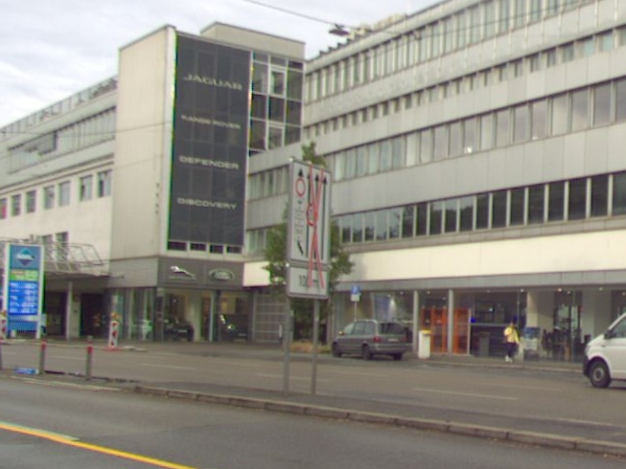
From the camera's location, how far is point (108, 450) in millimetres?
10969

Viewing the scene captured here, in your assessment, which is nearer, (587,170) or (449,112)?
(587,170)

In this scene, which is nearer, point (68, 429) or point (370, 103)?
point (68, 429)

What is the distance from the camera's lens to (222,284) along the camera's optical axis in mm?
63630

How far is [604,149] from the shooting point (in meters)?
34.9

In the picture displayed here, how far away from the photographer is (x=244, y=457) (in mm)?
10057

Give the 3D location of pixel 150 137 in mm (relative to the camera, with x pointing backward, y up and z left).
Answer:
(-64438, 5848, 9718)

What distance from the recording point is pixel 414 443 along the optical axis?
1073 cm

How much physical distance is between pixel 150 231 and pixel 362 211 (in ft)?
56.7

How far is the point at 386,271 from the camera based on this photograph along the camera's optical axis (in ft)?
159

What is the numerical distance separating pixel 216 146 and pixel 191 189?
321 cm

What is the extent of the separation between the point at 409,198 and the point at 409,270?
135 inches

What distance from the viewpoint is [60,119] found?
81.4 meters

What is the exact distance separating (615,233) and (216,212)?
34479 mm

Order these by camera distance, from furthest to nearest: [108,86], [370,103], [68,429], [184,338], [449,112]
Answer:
[108,86] → [184,338] → [370,103] → [449,112] → [68,429]

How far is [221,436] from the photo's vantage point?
11.8m

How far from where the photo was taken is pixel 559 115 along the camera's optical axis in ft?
127

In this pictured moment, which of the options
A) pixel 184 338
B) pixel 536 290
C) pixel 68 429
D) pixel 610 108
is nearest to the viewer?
pixel 68 429

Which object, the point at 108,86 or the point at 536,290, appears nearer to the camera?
the point at 536,290

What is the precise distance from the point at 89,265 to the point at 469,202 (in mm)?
35561

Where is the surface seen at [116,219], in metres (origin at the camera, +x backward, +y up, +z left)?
(-68.26, 0.85, 12.52)

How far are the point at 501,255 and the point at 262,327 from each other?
84.9ft

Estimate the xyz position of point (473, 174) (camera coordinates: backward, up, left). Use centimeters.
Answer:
(-4246, 263, -707)
